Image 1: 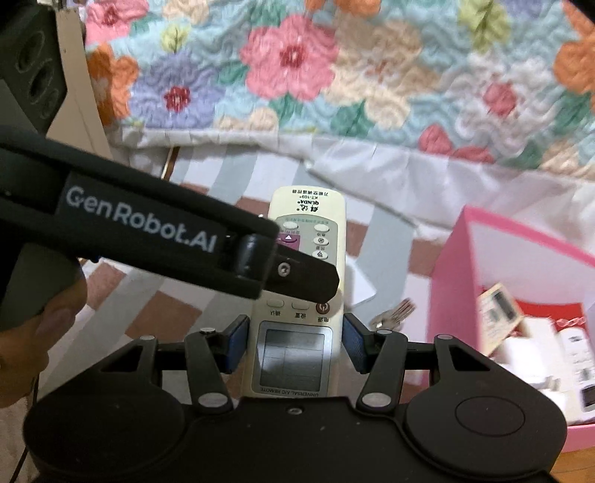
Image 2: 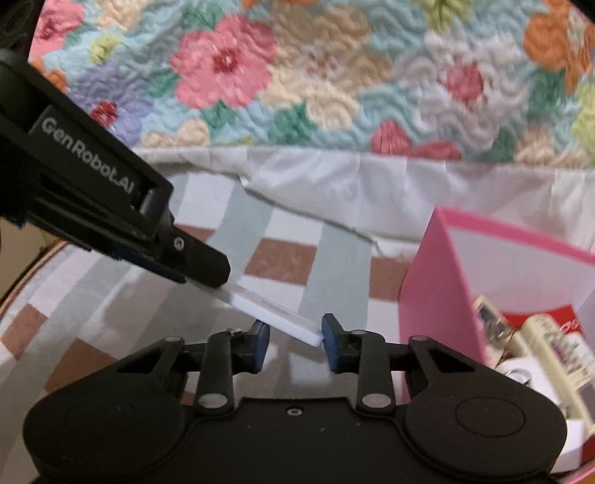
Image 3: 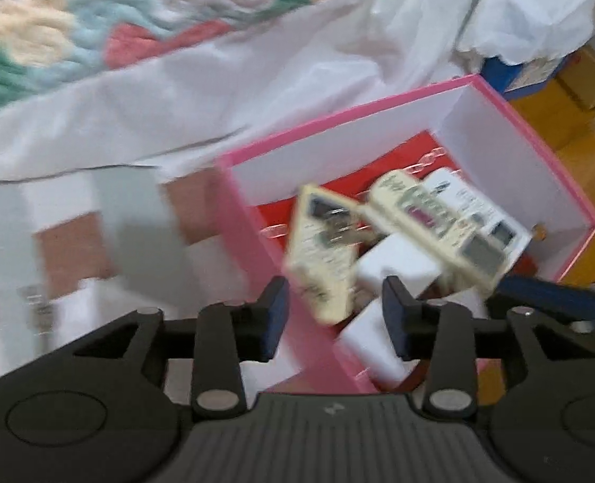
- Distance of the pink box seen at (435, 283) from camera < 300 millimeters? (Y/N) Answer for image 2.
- Y
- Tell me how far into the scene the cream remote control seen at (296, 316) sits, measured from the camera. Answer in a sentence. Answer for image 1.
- From where the picture was taken, the cream remote control seen at (296, 316) is about 135 millimeters away.
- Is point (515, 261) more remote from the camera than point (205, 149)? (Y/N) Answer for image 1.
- N
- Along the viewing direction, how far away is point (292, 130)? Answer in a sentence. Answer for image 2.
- The camera is separated from point (292, 130) by 312 millimeters.
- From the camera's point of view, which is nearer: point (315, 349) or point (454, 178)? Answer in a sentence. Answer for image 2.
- Of point (454, 178) and point (315, 349), the one nearer the lens is point (315, 349).
